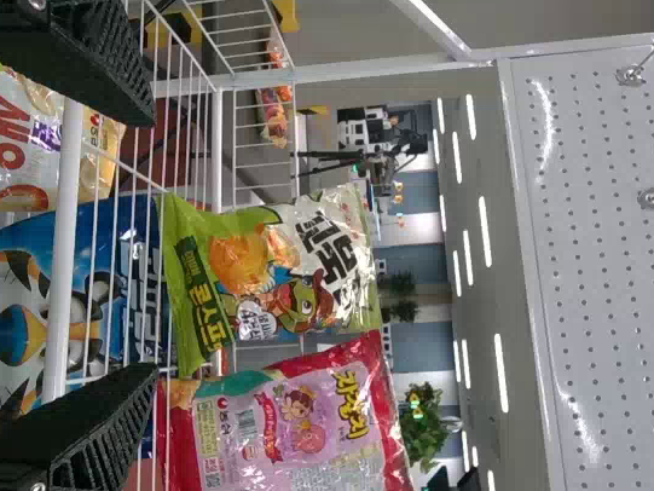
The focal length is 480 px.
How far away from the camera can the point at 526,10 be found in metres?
2.076

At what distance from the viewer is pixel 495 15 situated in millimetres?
2114

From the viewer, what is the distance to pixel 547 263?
487mm

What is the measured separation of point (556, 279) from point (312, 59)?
6.889 ft

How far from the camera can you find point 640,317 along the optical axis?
0.459m

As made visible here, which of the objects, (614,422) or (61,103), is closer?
(614,422)

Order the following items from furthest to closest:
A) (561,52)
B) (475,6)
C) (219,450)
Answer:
(475,6)
(561,52)
(219,450)

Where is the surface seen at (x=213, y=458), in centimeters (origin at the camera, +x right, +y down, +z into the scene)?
(-9.9, 18.7, 41.9)

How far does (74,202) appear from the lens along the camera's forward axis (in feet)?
1.046

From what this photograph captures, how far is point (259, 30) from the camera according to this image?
148.3cm

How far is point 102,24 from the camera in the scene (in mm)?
130

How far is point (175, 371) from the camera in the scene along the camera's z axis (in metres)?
0.469

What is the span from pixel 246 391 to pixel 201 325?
7.7 cm

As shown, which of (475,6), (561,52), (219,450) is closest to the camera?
(219,450)

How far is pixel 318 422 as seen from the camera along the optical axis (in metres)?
0.456

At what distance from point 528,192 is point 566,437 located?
0.820 ft

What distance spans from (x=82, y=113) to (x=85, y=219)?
0.179m

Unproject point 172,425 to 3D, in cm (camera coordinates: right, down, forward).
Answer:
(-13.6, 15.9, 42.4)

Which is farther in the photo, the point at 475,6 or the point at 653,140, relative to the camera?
the point at 475,6

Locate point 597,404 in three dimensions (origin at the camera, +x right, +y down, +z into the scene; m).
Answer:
(0.262, 0.154, 0.448)

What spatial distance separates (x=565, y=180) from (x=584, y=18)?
211.9 cm

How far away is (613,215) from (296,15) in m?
1.892

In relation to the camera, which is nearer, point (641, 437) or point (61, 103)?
point (641, 437)
